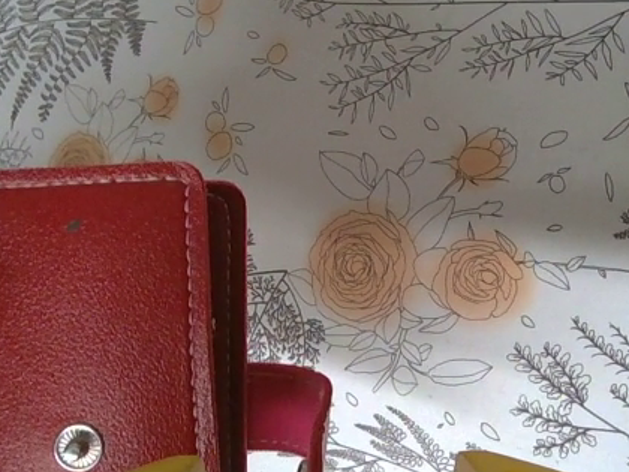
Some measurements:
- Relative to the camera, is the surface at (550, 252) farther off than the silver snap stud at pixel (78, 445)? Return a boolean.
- True
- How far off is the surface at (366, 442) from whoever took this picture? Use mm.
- 199 mm
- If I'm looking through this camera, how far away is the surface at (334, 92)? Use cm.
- 22 cm
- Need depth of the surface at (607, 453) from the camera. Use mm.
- 166 mm
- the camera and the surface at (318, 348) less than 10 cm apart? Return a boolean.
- False
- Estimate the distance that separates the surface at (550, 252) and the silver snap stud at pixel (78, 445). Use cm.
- 14 cm
